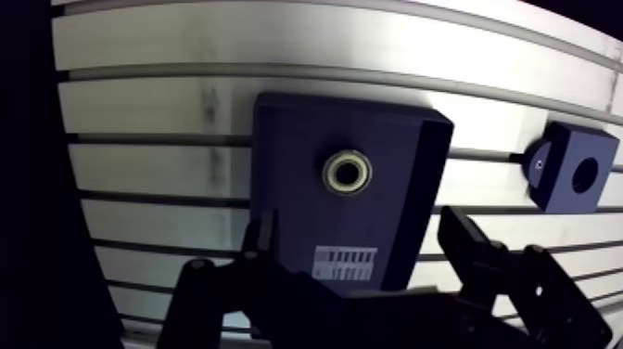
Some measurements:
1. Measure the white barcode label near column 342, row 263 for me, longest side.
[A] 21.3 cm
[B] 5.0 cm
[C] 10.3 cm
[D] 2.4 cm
B
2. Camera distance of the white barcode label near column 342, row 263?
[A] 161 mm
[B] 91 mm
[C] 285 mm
C
